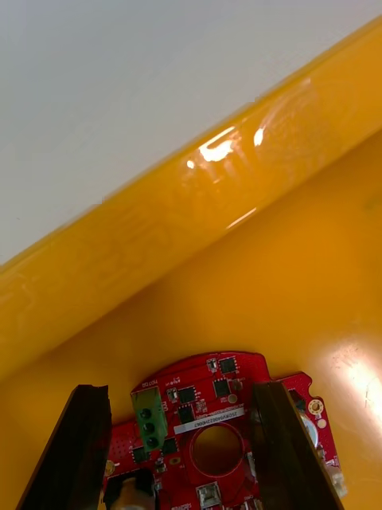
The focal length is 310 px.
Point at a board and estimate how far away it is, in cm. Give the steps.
Pixel: (215, 415)
Edge pixels: (219, 352), (222, 504)
Span in the image = √((222 − 219)² + (504 − 352)²) = 152 px
True span ≈ 5.8 cm
Distance = focal length × true span / span in the image = 310 × 5.8 / 152 = 11.8 cm
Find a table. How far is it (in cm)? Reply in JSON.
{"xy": [119, 80], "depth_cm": 11.1}
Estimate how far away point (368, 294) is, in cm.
12.6
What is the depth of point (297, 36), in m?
0.114
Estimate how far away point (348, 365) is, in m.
0.129
